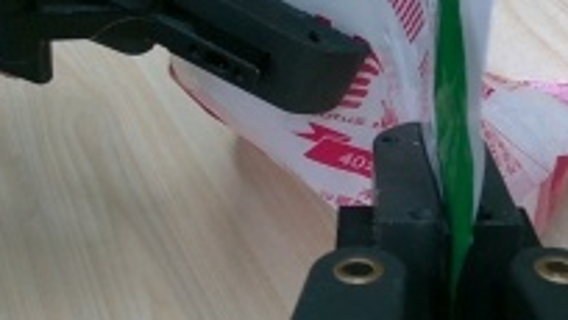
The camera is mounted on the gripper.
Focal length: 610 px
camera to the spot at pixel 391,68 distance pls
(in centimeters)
12.3 centimeters, roughly.
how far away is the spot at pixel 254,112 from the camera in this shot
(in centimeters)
It's 15.5 centimeters away.
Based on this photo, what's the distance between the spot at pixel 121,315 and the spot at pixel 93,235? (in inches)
Best guess: 1.6 inches.
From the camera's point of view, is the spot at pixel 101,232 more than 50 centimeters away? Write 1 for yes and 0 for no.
0
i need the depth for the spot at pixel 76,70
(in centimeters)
Around 31.7 centimeters.
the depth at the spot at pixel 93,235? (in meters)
Maybe 0.260 meters.
